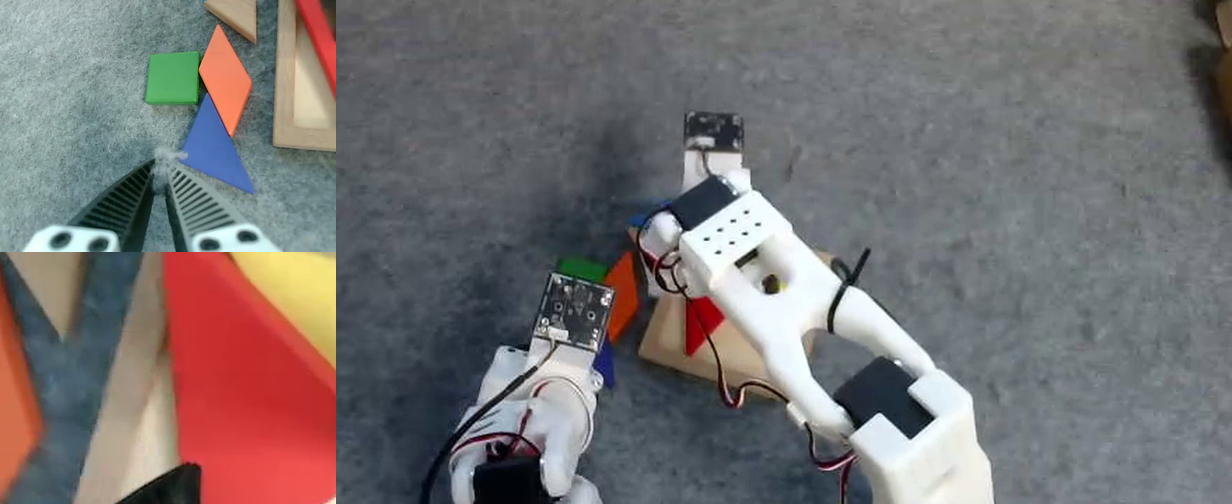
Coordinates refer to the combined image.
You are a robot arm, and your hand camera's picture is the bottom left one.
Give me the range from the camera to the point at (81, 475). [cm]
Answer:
That's 16.0 centimetres.
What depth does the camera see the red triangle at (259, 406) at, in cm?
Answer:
Maybe 12.6 centimetres.
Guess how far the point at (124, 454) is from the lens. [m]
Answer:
Its depth is about 0.145 metres.
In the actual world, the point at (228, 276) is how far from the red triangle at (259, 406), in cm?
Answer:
I'd say 2.9 centimetres.
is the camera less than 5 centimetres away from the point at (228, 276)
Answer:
Nope
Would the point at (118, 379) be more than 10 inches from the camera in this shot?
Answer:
Nope
